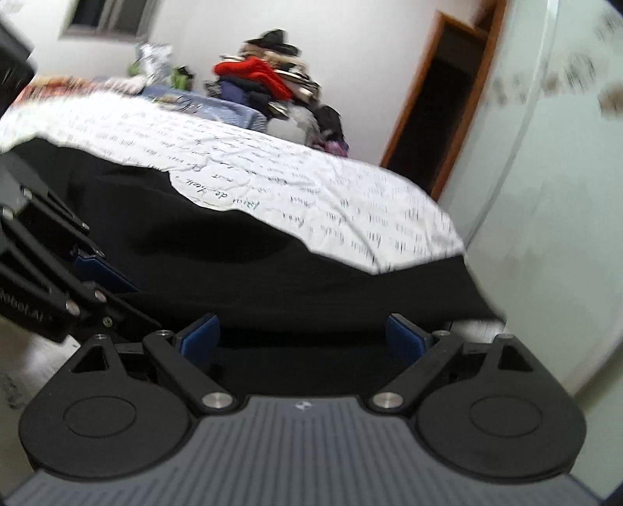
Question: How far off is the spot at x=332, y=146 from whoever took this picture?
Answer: 252.9 centimeters from the camera.

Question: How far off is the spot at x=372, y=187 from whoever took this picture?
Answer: 69.2 centimeters from the camera.

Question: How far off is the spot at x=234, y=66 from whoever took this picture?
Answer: 201.7 centimeters from the camera.

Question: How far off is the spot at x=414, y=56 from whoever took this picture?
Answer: 224.5 centimeters from the camera.

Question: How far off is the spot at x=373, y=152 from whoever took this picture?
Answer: 280.8 centimeters from the camera.

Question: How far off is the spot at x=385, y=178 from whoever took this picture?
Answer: 82.6 centimeters from the camera.

